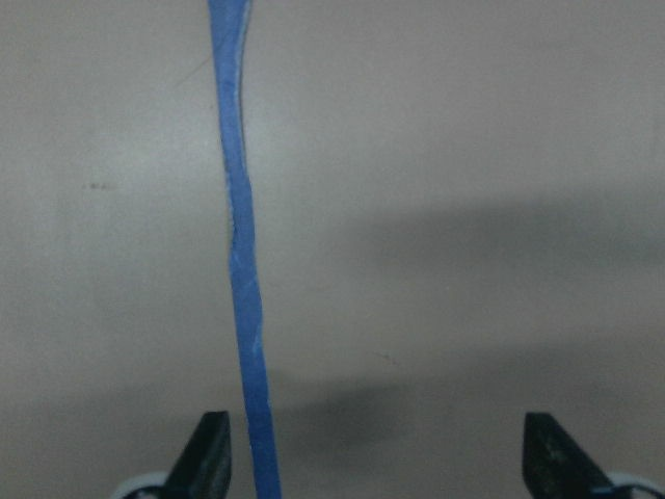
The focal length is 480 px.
- the point at (212, 35) range from camera: 18.0 cm.
- distance camera to the point at (175, 270): 18.9 cm.
- the point at (319, 135) camera depth: 18.3 cm.
- the point at (210, 388) distance from lens: 19.4 cm.
- the point at (523, 63) depth (from camera): 17.9 cm.
